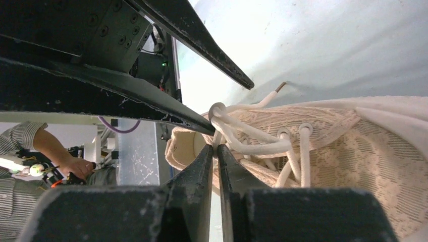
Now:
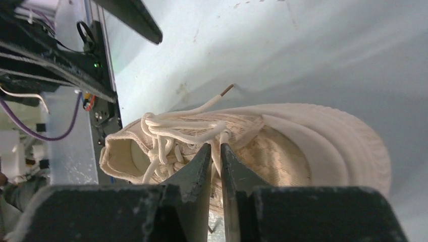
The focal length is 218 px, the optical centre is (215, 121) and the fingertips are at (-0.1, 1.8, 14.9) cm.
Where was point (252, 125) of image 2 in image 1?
[343, 119]
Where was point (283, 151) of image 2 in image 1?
[386, 153]
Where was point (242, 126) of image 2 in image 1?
[329, 120]
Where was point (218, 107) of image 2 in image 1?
[280, 102]
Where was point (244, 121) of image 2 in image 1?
[331, 114]
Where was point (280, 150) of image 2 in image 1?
[382, 152]
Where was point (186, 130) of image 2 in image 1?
[257, 124]
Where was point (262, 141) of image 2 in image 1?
[351, 141]
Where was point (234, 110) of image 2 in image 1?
[317, 103]
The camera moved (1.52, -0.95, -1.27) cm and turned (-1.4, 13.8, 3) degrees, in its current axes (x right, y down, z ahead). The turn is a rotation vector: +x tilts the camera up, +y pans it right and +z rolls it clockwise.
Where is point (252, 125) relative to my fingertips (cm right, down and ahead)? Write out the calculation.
In image 1: (343, 119)
Lens distortion: small
Corrected for the turn = (343, 119) rotated by (1.4, -13.8, -3) degrees = (280, 109)
Parallax in x = 280 − 252 = 28 px
Pixels from centre = 280 − 215 = 65 px
Depth = (focal length × move right − pixels from centre × move ahead) / parallax = (218 × 1.52 − 65 × (-1.27)) / 28 = (331.36 − (-82.55)) / 28 = 413.91 / 28 = 14.8 cm
Right of the camera = (x − centre x) × depth / focal length = (252 − 215) × 14.8 / 218 = 2.5 cm
Down from the camera = (y − centre y) × depth / focal length = (125 − 121) × 14.8 / 218 = 0.3 cm
Offset = (right, down, depth) − fingertips = (2.5, 0.3, 14.8) − (-0.1, 1.8, 14.9) = (2.6, -1.5, -0.1) cm
Would closing now pinch that exact spot? maybe
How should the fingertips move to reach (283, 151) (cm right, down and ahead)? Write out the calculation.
In image 1: (386, 153)
Lens distortion: small
Corrected for the turn = (386, 153) rotated by (1.4, -13.8, -3) degrees = (314, 137)
Parallax in x = 314 − 283 = 31 px
Pixels from centre = 314 − 215 = 99 px
Depth = (focal length × move right − pixels from centre × move ahead) / parallax = (218 × 1.52 − 99 × (-1.27)) / 31 = (331.36 − (-125.73)) / 31 = 457.09 / 31 = 14.7 cm
Right of the camera = (x − centre x) × depth / focal length = (283 − 215) × 14.7 / 218 = 4.6 cm
Down from the camera = (y − centre y) × depth / focal length = (151 − 121) × 14.7 / 218 = 2.0 cm
Offset = (right, down, depth) − fingertips = (4.6, 2.0, 14.7) − (-0.1, 1.8, 14.9) = (4.7, 0.2, -0.2) cm
Would closing now pinch that exact spot? maybe
